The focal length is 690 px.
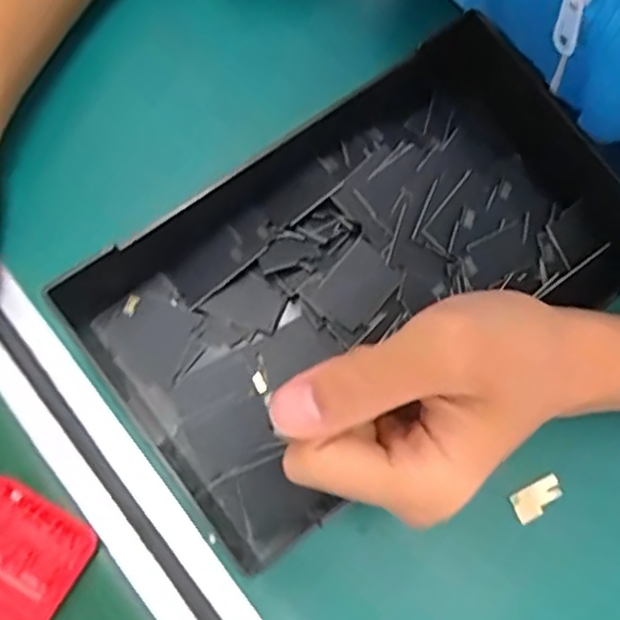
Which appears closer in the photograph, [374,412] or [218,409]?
[374,412]

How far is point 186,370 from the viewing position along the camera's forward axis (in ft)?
1.167

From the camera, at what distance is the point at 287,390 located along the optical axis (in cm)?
21.7

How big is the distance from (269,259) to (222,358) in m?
0.056

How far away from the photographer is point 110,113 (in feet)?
1.414

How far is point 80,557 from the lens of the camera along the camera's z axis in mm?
332

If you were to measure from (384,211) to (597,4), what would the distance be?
0.137m

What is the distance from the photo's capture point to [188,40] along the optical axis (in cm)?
45.7

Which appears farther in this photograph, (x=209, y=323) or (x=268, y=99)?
(x=268, y=99)

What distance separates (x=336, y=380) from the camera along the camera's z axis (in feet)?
0.707

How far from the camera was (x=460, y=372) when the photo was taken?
0.709 feet

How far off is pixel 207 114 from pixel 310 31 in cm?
8.7

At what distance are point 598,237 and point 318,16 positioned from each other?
0.237 meters

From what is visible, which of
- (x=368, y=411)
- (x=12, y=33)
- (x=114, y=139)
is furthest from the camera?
(x=114, y=139)

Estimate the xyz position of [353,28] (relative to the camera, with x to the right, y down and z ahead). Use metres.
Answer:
(0.029, -0.180, 0.464)

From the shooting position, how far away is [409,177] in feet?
1.179

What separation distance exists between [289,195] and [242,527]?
0.171 m

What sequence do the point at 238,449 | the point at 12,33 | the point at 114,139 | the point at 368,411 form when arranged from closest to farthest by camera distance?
the point at 368,411 < the point at 238,449 < the point at 12,33 < the point at 114,139

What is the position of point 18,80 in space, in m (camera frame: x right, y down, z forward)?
(-0.151, -0.118, 0.388)

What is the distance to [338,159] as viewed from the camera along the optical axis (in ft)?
1.230

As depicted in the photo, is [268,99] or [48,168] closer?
[48,168]

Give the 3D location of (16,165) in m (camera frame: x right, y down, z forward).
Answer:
(-0.158, -0.077, 0.398)

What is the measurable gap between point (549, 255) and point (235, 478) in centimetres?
19.5
